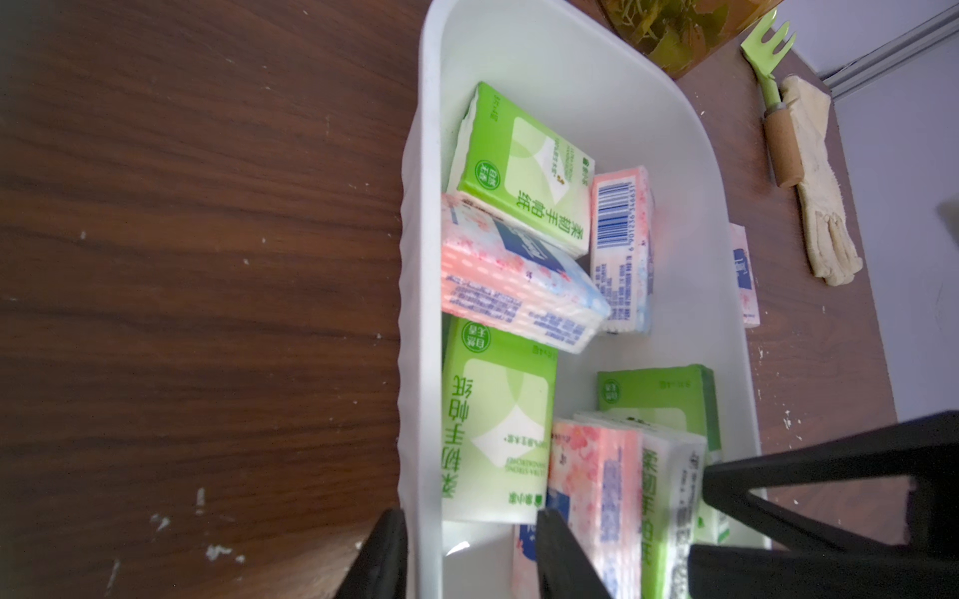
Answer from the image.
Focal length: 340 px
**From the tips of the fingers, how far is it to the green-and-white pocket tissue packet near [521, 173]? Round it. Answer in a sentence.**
Distance from the claw tips to the green-and-white pocket tissue packet near [521, 173] is estimated at 5 in.

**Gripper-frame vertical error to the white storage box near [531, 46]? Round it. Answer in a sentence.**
To bring the jaws onto the white storage box near [531, 46] vertically in the wrist view, the gripper should travel 5 in up.

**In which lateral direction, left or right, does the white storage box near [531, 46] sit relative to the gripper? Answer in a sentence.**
The white storage box near [531, 46] is positioned to the gripper's right.

